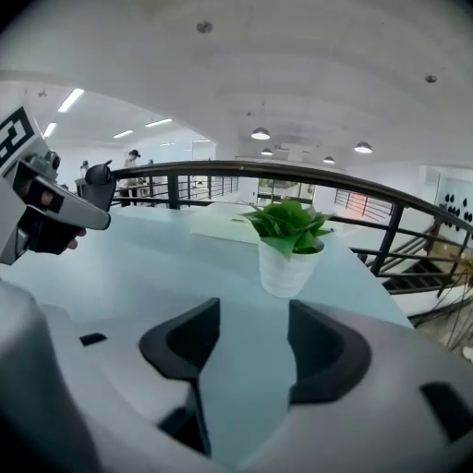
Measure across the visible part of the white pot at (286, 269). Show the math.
Actual size ≈ 8.8 cm
Opposite edges: (259, 270), (313, 269)
Size in the image = sqrt((313 - 259)^2 + (270 - 269)^2) = 54 px
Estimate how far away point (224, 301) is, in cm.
20.4
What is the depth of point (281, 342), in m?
0.148
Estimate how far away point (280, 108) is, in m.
3.524
